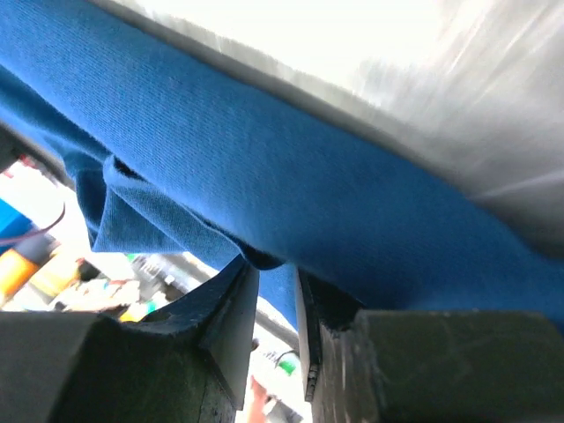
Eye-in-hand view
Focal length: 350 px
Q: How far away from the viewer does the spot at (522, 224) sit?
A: 0.072 m
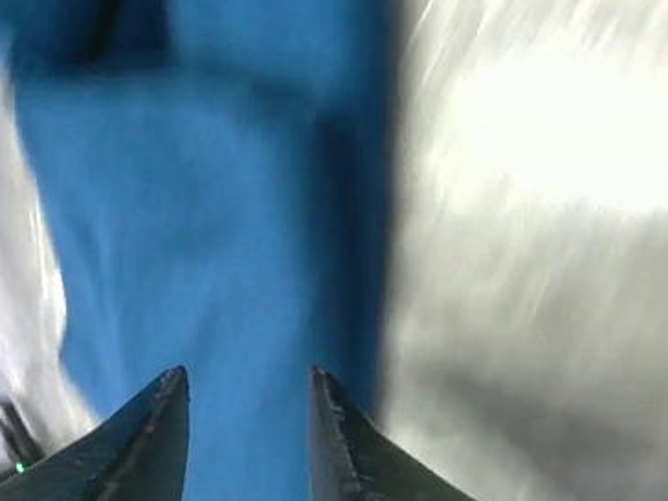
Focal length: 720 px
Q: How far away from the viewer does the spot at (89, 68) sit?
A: 0.206 m
